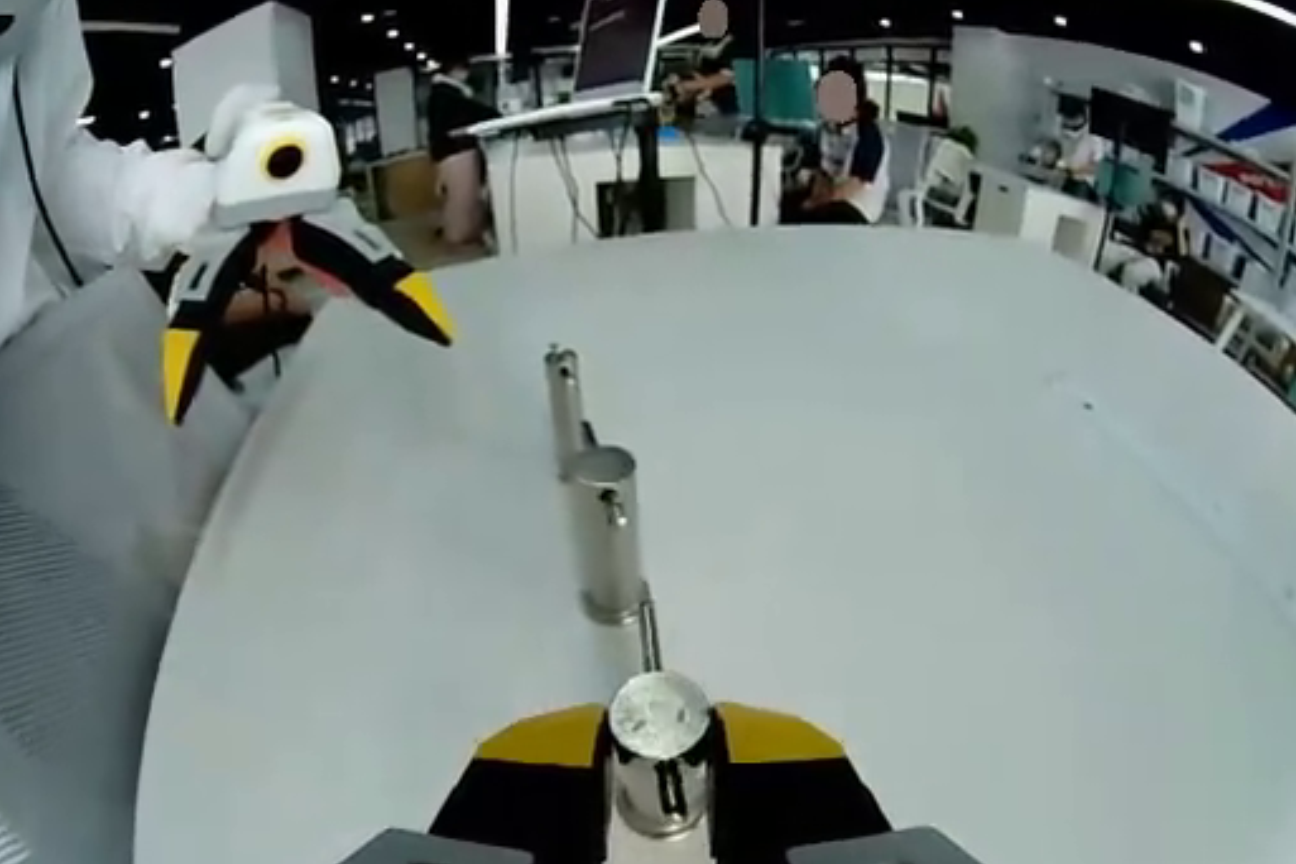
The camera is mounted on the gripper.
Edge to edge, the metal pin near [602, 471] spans 1.9 cm.
